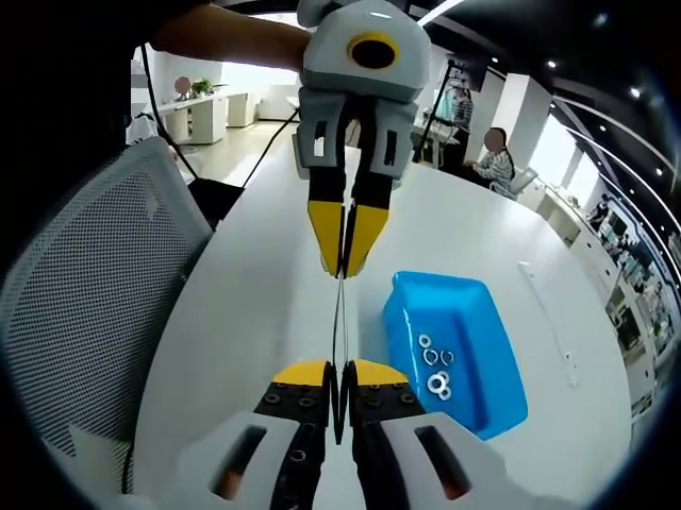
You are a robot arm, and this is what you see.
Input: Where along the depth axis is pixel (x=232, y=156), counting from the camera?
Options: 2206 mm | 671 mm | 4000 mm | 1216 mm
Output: 2206 mm
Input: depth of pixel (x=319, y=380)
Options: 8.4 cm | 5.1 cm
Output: 8.4 cm
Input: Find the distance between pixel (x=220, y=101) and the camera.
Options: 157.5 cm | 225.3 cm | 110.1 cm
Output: 225.3 cm
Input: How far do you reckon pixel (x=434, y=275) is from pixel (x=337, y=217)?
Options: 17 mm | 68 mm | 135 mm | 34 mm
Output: 135 mm
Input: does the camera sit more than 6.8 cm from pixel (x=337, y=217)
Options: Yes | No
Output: Yes
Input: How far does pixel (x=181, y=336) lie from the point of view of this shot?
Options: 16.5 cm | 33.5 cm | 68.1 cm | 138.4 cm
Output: 16.5 cm
